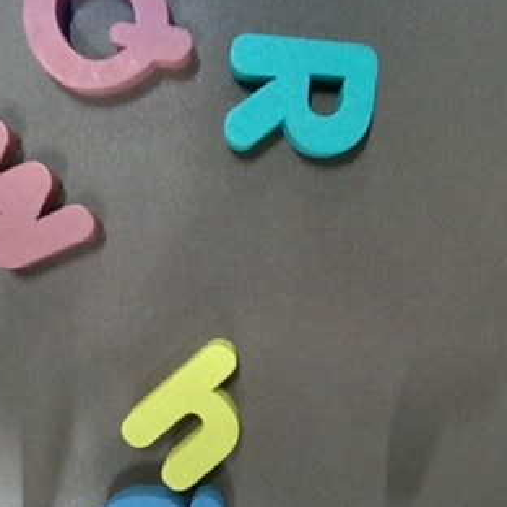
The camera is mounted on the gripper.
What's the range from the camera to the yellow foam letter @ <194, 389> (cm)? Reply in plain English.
The yellow foam letter @ <194, 389> lies at roughly 15.1 cm from the camera.
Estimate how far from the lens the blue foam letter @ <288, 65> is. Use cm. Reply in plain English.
The z-distance from the camera to the blue foam letter @ <288, 65> is 14.3 cm.
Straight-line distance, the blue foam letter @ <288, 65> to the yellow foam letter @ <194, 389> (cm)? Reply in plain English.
In the real scene, the blue foam letter @ <288, 65> and the yellow foam letter @ <194, 389> are separated by 7.8 cm, point to point.
